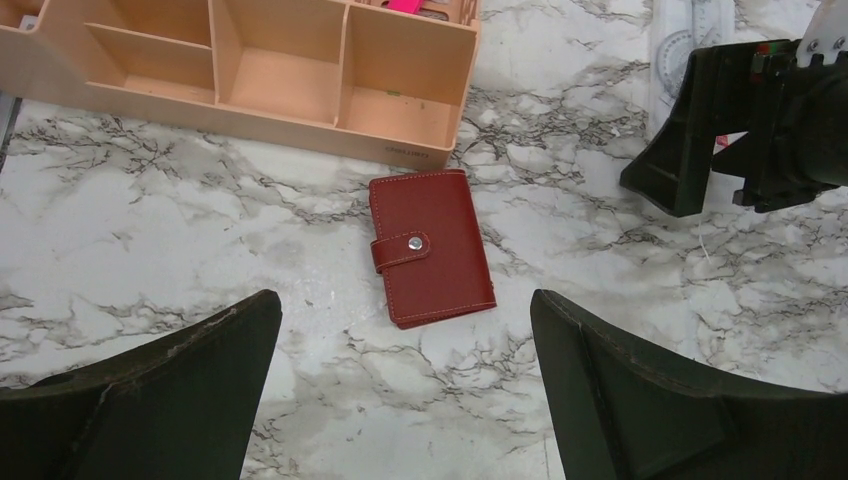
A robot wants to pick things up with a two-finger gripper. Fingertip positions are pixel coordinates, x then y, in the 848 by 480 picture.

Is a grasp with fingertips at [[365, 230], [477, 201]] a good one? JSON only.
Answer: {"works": true}

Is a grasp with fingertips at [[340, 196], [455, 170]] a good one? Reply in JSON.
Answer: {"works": false, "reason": "off_balance"}

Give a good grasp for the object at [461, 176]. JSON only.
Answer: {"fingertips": [[365, 259], [485, 239]]}

